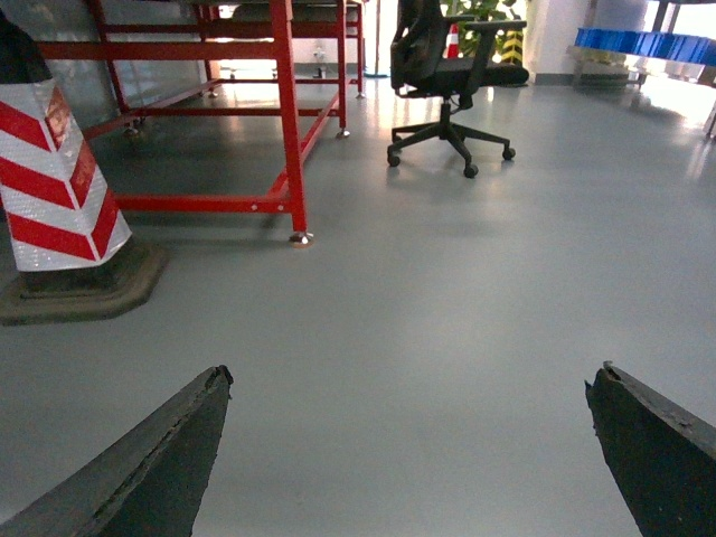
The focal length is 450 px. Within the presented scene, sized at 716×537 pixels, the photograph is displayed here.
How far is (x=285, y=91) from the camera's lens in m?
1.19

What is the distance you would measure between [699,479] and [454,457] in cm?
76.0

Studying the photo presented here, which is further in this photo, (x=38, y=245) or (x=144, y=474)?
(x=38, y=245)

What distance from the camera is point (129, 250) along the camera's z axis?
1.26 m

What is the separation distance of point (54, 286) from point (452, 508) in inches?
41.71

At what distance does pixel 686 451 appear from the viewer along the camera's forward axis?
0.237 ft

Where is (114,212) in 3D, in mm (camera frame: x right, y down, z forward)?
(-670, -180, 1201)

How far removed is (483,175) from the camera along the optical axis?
2039 mm

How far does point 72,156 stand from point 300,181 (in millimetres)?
570

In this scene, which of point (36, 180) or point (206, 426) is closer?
point (206, 426)

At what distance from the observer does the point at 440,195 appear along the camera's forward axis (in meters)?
1.81

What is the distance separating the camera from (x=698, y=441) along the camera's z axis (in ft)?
0.24

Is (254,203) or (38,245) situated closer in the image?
(38,245)

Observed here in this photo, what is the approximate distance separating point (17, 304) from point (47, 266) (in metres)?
0.12

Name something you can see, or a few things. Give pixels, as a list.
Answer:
- blue strip [643, 43]

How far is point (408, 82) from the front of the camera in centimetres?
195.4

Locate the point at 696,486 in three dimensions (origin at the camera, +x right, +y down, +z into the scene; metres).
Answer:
(0.052, 0.033, 0.071)

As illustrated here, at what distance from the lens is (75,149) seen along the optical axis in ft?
3.52
